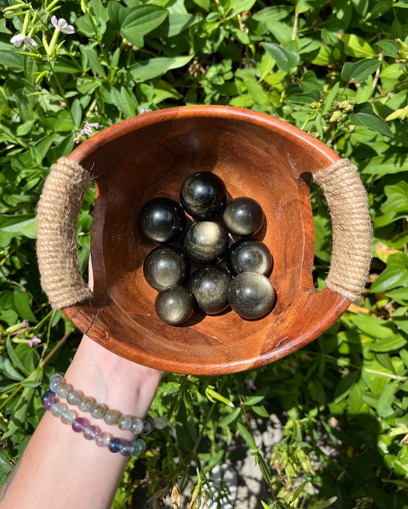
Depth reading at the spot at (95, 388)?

29 cm

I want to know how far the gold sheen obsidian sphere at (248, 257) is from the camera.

30 cm

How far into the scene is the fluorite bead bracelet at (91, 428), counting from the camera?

28 cm

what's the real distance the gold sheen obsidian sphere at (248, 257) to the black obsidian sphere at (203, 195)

4 cm

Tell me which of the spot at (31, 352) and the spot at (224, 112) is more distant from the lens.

The spot at (31, 352)

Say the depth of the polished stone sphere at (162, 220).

31 cm

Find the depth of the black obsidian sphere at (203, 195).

31 cm

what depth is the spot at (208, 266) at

32 cm

